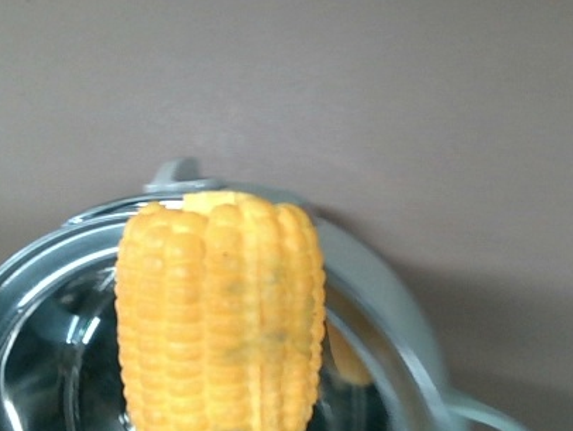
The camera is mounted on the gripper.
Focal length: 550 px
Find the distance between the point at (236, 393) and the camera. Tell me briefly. About 4.3 inches.
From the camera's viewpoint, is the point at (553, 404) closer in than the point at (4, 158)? Yes
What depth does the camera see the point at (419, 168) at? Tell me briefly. 12.8 inches, roughly.
